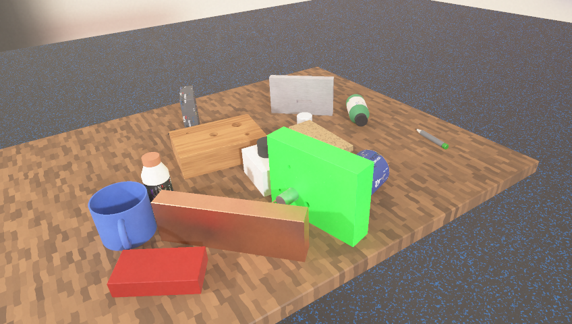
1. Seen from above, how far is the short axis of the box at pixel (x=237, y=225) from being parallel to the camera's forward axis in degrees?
14
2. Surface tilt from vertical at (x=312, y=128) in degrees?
90
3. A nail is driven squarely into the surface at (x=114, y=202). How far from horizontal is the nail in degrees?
0
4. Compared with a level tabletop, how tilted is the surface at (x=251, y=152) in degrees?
1
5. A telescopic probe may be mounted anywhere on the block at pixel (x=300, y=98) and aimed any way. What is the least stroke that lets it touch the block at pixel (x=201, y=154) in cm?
12.3
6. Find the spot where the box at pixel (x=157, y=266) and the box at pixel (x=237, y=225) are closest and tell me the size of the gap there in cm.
2.4
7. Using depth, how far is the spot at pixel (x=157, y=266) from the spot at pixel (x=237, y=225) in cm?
12.7
